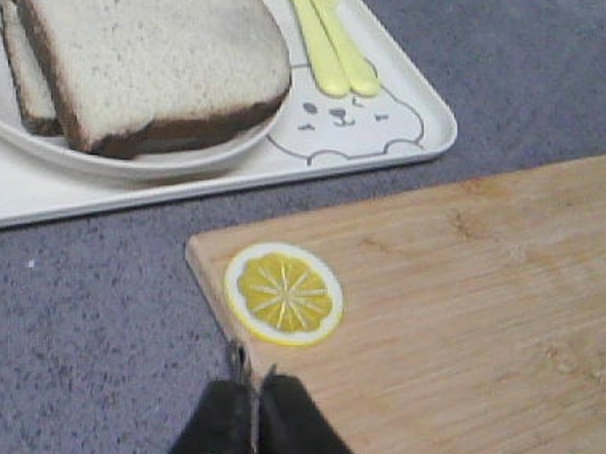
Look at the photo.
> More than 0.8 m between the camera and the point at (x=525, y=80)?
no
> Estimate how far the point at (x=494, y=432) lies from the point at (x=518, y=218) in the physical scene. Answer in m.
0.148 m
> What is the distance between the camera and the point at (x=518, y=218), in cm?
45.9 cm
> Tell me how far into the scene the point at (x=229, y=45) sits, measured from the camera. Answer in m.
0.429 m
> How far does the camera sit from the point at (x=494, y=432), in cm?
35.3 cm
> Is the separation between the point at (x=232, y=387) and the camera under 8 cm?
no
